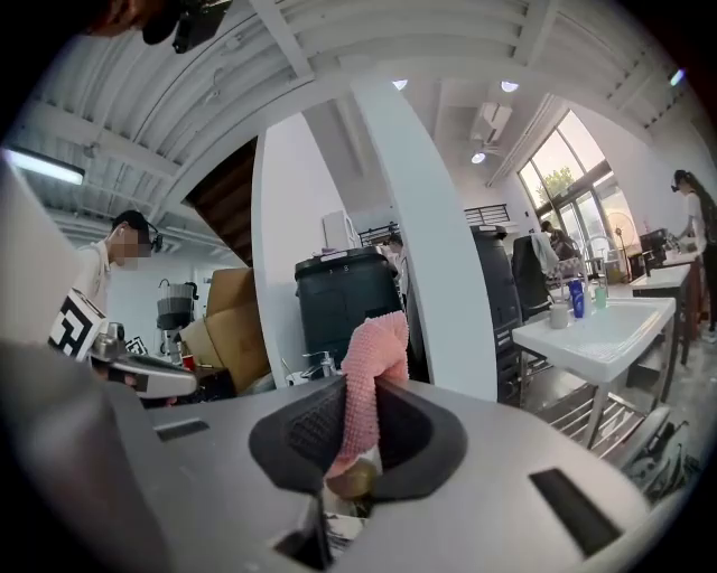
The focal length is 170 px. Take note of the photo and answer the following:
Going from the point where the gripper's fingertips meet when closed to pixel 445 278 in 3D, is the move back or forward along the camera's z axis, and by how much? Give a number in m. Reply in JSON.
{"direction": "forward", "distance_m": 0.374}

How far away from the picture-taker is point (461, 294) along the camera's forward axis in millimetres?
469

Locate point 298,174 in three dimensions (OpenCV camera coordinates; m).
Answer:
(-0.658, -1.248, 1.509)

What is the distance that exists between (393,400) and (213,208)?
277.4cm

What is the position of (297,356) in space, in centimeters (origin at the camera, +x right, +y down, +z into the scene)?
(-41.4, 41.6, 102.5)

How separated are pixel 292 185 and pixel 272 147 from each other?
387mm

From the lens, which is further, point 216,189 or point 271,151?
point 216,189

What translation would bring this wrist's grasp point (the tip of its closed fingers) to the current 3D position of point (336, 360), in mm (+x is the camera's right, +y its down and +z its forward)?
(-117, 294, 711)

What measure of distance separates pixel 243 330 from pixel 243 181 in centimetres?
176.3

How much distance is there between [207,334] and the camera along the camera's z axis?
27.62 inches

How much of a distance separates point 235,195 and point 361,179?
179.18 inches

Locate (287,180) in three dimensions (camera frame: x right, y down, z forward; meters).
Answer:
(-0.658, -0.998, 1.280)

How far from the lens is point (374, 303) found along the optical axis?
828 mm

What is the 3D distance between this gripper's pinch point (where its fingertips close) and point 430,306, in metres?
0.44

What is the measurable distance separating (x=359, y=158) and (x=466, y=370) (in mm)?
5771

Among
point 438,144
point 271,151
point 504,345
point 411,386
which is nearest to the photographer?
point 411,386

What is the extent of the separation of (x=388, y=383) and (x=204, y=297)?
3688 millimetres

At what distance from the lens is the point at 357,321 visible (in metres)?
0.82

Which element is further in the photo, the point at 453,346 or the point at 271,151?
the point at 271,151

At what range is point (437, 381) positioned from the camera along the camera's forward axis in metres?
0.48

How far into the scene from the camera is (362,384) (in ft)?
0.31

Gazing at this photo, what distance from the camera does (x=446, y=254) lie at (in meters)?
0.48

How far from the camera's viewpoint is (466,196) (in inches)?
203.21

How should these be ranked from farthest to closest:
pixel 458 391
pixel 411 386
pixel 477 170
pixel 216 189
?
pixel 477 170, pixel 216 189, pixel 458 391, pixel 411 386

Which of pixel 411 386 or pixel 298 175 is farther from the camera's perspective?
pixel 298 175

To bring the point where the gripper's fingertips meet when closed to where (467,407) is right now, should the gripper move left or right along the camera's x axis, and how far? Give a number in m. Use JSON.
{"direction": "right", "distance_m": 0.052}

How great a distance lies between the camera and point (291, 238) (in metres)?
1.23
